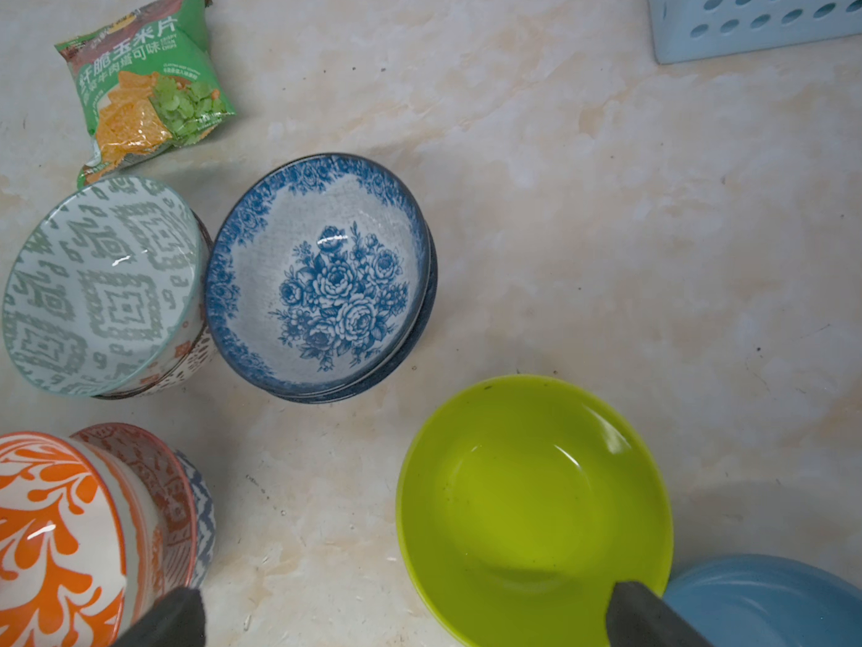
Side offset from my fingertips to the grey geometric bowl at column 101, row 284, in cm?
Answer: 18.3 centimetres left, approximately.
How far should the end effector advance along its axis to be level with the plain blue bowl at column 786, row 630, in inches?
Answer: 2.0 inches or so.
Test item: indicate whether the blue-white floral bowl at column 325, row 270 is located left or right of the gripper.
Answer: Going by the photo, left.
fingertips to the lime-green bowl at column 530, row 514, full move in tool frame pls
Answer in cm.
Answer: Move the gripper 6.5 centimetres right, 7.7 centimetres down and 9.3 centimetres forward.
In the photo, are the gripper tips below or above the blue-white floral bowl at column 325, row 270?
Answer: The gripper tips appear below the blue-white floral bowl at column 325, row 270 in the photo.
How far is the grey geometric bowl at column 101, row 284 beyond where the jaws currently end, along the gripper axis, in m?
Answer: 0.177 metres along the approach axis.
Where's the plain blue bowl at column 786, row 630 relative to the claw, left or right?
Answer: Right for the plain blue bowl at column 786, row 630.
